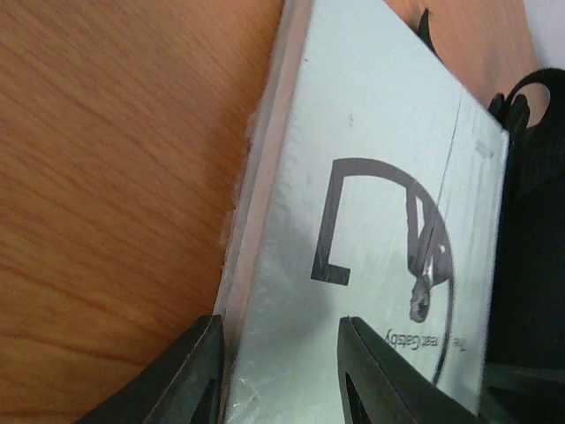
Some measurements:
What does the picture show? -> A pale book with a dark curved design on its cover lies on a brown wooden surface, with black gripper fingers in front and a black item beside it.
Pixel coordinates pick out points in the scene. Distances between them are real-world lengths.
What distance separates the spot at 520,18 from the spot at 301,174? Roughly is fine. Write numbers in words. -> Thirty-three centimetres
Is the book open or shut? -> Shut
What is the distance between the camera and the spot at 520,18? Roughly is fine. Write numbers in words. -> Thirty centimetres
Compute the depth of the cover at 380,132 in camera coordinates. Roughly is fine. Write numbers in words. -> Twelve centimetres
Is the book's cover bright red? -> No, the cover is white or pale grey.
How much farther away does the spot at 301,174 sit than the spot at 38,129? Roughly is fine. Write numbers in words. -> Three centimetres
